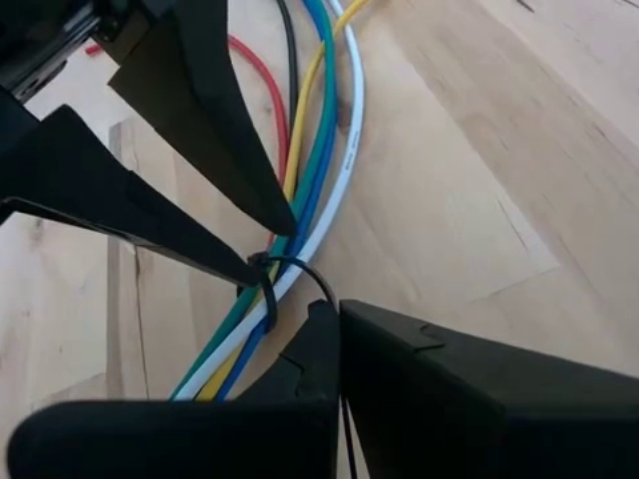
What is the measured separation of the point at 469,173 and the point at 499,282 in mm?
47

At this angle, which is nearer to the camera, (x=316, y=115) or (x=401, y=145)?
(x=401, y=145)

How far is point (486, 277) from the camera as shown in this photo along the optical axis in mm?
148

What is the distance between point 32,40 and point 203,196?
12.0 centimetres

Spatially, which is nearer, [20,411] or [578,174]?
[578,174]

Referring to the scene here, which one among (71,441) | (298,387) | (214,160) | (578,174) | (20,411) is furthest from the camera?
(20,411)

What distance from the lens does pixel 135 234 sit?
0.11 m

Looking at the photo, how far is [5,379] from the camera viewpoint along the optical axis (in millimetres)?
197

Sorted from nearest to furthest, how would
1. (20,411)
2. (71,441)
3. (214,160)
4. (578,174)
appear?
(71,441)
(214,160)
(578,174)
(20,411)

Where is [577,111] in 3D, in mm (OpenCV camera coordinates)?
(98, -49, 169)

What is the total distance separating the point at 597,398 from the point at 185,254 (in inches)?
3.96

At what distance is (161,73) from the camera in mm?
119

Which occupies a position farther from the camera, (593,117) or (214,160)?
(593,117)

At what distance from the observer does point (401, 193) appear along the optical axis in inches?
6.94

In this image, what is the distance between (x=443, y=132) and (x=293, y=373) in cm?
14.9

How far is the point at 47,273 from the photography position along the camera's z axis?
225 millimetres

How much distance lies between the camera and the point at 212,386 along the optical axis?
6.07 inches

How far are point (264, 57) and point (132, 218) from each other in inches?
7.07

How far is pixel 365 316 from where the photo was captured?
8.5 cm

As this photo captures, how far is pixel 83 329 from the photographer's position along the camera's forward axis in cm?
19.6

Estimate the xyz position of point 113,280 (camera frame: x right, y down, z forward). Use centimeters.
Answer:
(-10.1, 2.0, 20.6)

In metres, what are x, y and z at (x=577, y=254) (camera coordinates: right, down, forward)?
(0.083, 0.005, 0.143)
